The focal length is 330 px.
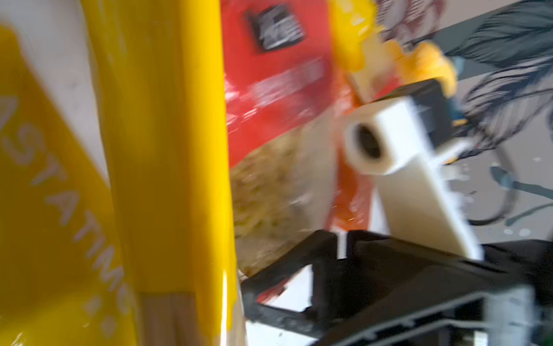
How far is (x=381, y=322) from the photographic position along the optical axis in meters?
0.141

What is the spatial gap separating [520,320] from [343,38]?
23.0cm

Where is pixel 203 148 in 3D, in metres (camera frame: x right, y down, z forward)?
(-0.015, -0.004, 0.065)

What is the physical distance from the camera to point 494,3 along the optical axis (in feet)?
1.897

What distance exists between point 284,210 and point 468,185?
535 mm

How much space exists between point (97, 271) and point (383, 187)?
0.161 m

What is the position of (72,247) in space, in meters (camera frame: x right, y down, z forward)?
(-0.095, 0.033, 0.141)

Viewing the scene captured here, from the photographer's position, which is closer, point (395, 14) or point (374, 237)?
point (374, 237)

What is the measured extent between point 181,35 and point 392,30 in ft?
2.189

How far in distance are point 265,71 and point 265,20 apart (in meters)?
0.031

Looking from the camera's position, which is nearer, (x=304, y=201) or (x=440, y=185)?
(x=440, y=185)

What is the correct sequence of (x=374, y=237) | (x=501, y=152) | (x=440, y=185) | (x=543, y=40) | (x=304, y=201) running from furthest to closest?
(x=501, y=152) > (x=543, y=40) > (x=304, y=201) > (x=374, y=237) > (x=440, y=185)

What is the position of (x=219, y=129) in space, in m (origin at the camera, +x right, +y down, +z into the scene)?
(-0.012, -0.008, 0.067)

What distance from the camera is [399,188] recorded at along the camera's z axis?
0.198 metres

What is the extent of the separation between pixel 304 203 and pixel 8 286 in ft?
0.610

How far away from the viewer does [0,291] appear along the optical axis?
116 mm

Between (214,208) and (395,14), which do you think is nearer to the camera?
(214,208)

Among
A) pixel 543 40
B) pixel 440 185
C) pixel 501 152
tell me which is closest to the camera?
pixel 440 185

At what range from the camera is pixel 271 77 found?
0.203 metres

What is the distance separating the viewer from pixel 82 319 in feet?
0.458

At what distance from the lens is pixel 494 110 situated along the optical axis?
0.612m

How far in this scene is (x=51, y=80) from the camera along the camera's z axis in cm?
16.6

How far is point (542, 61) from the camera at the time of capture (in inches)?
22.35
